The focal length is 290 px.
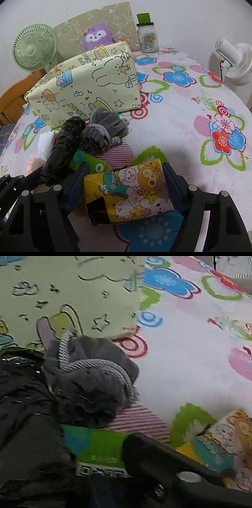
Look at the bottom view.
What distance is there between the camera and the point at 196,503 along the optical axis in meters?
0.076

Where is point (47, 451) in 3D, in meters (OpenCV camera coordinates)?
(-0.028, 0.026, 0.101)

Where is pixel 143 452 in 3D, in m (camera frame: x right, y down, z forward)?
(0.008, 0.028, 0.115)

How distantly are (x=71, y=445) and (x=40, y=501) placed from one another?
0.138 feet

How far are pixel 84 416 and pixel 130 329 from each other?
0.104m

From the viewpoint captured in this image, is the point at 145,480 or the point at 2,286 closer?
the point at 145,480

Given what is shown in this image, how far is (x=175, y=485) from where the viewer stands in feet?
0.278

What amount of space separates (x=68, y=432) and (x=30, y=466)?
0.044 meters

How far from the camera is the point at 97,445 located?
136 mm

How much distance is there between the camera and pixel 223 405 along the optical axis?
0.680ft

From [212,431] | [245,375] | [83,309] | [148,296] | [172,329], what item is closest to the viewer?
[212,431]

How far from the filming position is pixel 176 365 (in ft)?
0.749

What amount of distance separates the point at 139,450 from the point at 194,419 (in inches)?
3.40

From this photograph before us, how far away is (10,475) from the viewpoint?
0.302 feet

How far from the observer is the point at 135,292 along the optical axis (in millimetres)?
205

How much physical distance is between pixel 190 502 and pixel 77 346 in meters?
0.117

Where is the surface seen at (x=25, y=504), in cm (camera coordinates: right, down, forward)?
(-3.3, 4.3, 9.0)

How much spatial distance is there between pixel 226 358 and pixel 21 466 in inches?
8.13

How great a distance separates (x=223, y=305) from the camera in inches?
12.79

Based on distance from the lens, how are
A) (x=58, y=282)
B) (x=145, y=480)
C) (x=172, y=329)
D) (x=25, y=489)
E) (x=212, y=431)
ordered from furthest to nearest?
(x=172, y=329)
(x=58, y=282)
(x=212, y=431)
(x=145, y=480)
(x=25, y=489)

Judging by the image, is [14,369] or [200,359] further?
[200,359]

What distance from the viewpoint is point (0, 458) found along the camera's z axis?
0.099 meters

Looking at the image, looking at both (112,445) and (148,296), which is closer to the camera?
(112,445)
